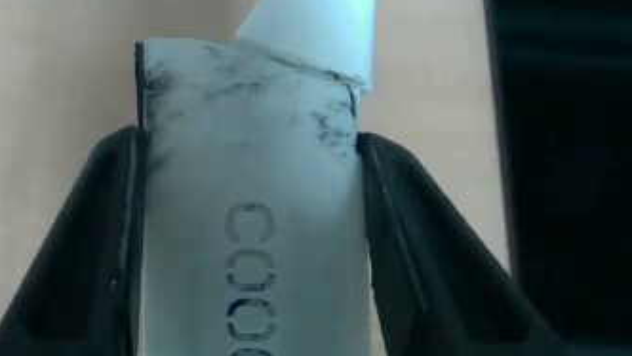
Between the white knife at (257,113) and the spot at (511,73), the one lying at greater depth is the spot at (511,73).
From the viewpoint of this photo, the spot at (570,273) is 25.8 cm away.
The vector from the spot at (257,96) to the white knife at (257,113) has a length of 0.4 cm.
